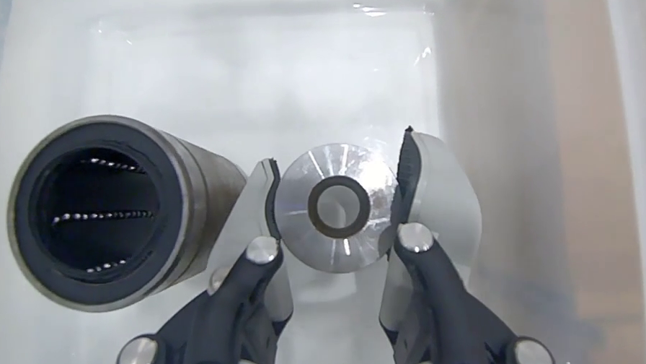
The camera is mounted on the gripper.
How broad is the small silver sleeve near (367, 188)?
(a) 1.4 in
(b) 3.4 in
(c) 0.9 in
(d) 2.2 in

(a) 1.4 in

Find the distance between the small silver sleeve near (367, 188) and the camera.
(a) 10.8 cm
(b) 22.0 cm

(a) 10.8 cm

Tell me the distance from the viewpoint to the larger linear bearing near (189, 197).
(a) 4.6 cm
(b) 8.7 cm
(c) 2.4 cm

(b) 8.7 cm

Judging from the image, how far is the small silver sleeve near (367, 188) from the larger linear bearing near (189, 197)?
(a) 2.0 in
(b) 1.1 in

(a) 2.0 in

